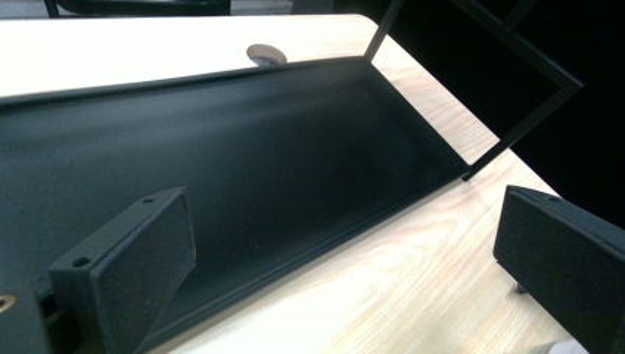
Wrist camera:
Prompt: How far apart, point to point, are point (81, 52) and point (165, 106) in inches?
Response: 3.7 inches

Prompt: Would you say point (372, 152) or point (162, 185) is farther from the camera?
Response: Point (372, 152)

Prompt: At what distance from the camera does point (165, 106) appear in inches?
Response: 10.0 inches

